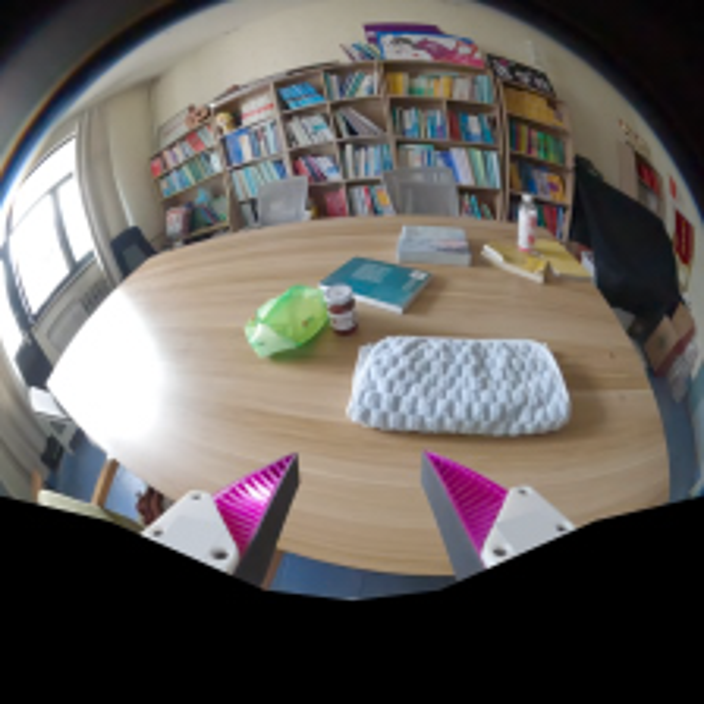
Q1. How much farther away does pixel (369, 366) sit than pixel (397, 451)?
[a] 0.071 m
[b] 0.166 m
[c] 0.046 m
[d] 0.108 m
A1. [a]

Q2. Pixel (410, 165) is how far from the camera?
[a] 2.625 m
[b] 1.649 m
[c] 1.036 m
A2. [b]

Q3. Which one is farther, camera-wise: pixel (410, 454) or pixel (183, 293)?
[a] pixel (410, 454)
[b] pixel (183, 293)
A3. [b]

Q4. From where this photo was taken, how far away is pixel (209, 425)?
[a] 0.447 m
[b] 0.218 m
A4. [a]

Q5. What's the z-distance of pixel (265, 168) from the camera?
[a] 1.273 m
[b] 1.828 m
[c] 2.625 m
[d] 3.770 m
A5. [b]

